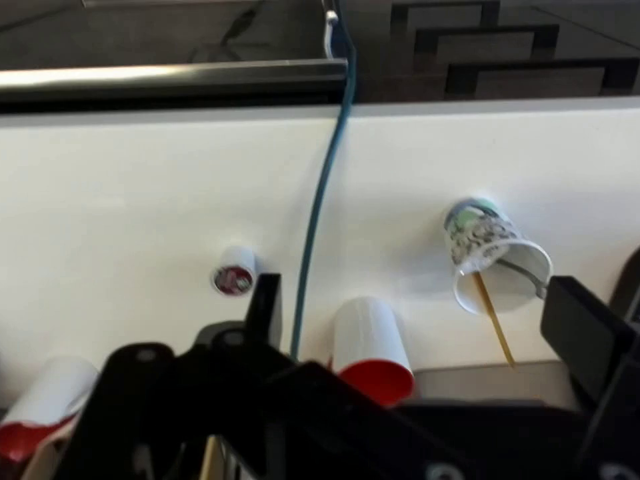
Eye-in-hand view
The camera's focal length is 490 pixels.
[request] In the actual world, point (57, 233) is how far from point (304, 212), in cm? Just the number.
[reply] 25.8
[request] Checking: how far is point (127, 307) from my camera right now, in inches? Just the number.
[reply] 22.6
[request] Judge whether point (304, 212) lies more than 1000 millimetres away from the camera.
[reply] nope
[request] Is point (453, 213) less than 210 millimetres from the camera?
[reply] nope
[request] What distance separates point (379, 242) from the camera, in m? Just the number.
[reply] 0.532
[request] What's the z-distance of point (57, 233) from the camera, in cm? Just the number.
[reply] 50.9
